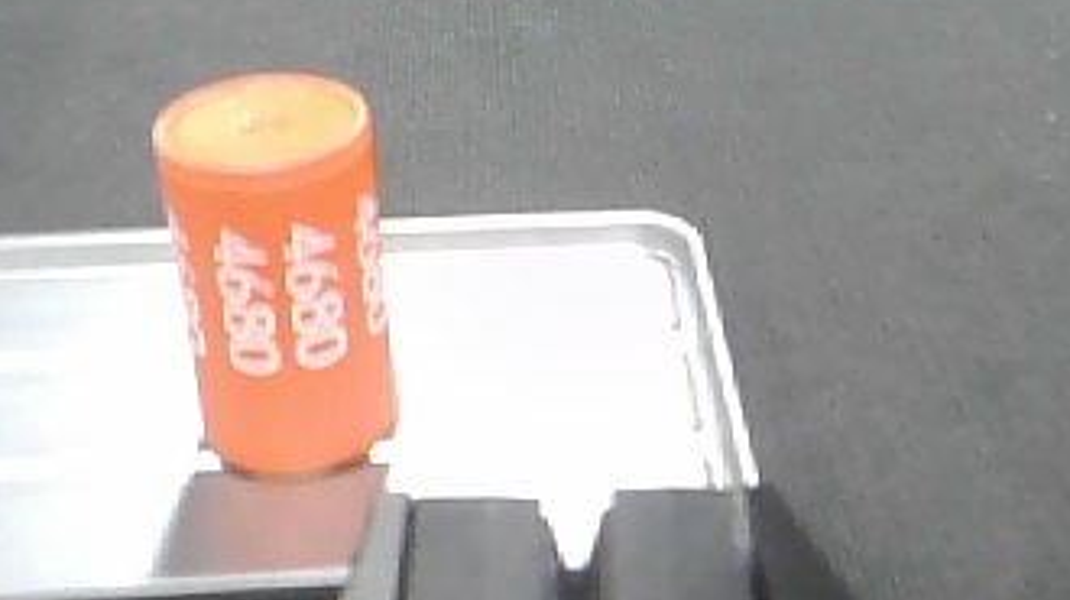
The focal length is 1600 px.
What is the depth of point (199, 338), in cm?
35.7
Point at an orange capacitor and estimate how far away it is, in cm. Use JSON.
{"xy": [267, 157], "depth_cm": 33.5}
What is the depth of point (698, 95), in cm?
53.9
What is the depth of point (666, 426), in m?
0.382
